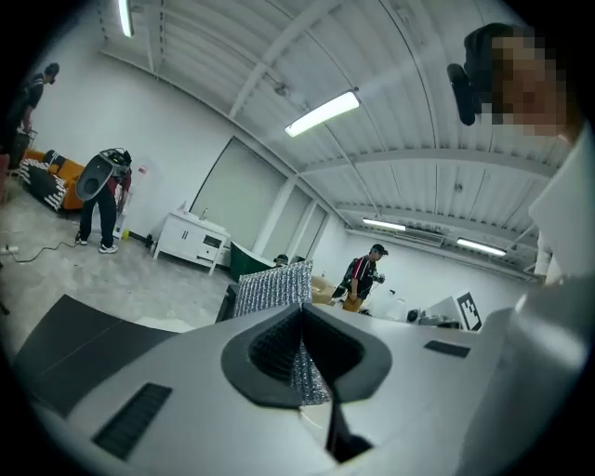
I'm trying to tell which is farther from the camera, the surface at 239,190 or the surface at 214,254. surface at 239,190
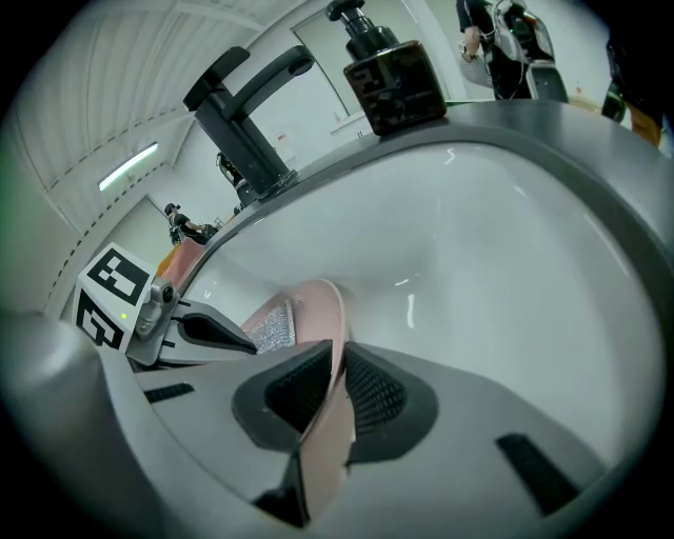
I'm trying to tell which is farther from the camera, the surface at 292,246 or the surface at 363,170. surface at 292,246
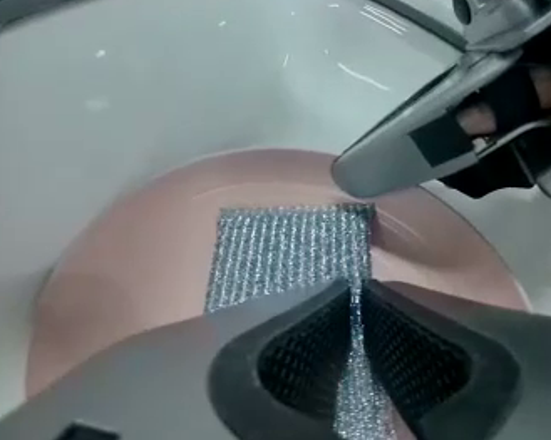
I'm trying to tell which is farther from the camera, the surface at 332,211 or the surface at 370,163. surface at 332,211
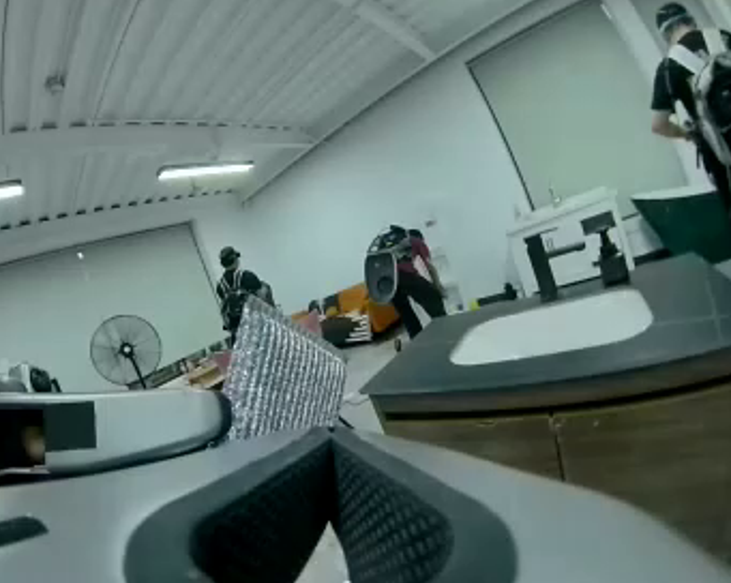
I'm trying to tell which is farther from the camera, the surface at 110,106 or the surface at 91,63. surface at 110,106
